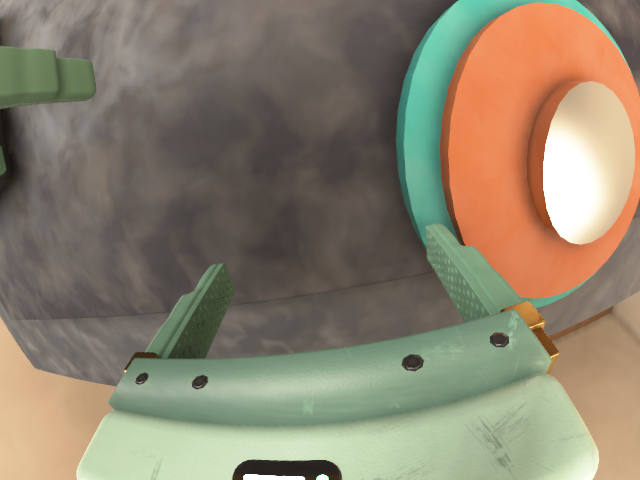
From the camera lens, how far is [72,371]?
298 mm

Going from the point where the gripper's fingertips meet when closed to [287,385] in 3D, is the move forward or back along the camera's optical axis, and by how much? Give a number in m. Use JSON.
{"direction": "back", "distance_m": 0.096}

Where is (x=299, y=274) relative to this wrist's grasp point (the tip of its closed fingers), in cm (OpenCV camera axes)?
(-1.6, 1.2, 3.9)

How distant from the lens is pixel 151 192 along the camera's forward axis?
0.171 m

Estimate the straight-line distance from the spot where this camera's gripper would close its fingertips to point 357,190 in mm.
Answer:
48

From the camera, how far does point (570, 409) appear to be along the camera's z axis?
0.100ft

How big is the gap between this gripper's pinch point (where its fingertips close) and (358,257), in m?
0.040

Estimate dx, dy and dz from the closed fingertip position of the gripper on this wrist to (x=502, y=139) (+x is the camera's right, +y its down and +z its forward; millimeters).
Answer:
(92, -64, -32)

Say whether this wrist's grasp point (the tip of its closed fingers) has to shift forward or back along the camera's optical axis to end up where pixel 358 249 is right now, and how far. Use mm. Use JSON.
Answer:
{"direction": "forward", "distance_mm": 31}

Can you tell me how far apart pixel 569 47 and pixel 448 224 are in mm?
140

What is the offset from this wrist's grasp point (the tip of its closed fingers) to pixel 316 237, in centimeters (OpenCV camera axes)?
(-0.5, -1.3, 2.8)

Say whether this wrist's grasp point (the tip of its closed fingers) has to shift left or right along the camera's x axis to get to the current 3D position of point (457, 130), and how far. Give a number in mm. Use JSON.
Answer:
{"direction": "right", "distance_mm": 65}

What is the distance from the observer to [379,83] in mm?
142

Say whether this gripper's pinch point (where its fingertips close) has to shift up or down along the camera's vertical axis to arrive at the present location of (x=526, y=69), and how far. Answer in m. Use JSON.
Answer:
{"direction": "up", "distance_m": 0.102}

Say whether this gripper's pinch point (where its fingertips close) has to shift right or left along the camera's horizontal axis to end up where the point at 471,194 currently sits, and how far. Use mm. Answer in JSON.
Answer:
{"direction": "right", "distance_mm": 77}

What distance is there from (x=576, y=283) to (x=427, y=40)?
20.2cm

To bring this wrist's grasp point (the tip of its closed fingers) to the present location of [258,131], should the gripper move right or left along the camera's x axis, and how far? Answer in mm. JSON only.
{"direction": "left", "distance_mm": 38}

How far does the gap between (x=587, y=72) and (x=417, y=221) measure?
0.505 ft

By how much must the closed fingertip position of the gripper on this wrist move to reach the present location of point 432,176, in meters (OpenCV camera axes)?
(0.058, -0.046, -0.009)

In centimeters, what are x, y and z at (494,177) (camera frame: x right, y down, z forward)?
(9.2, -3.3, 12.9)
